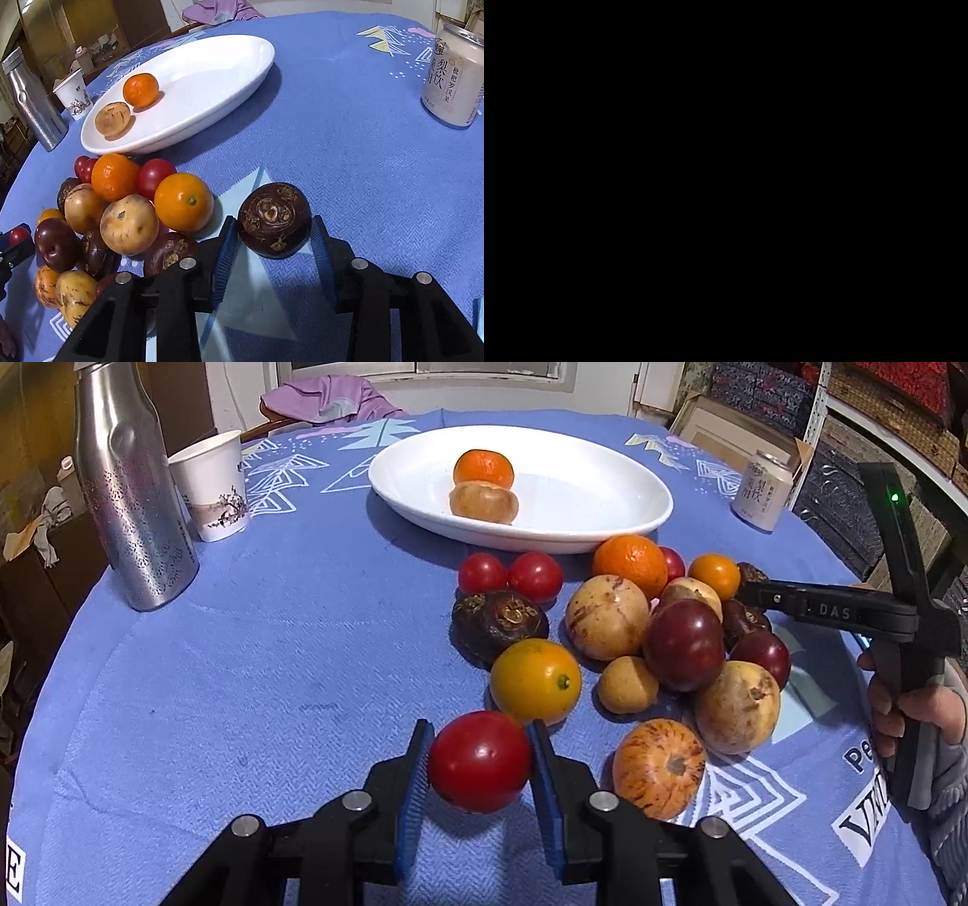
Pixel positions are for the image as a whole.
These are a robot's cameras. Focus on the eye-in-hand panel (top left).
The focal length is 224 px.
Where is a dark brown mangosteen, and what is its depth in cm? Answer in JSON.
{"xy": [274, 219], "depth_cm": 11.0}
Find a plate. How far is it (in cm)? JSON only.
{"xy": [208, 86], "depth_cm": 24.8}
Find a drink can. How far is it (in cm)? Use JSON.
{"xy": [455, 78], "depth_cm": 13.2}
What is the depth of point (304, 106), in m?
0.205
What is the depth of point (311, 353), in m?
0.081
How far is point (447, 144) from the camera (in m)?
0.153
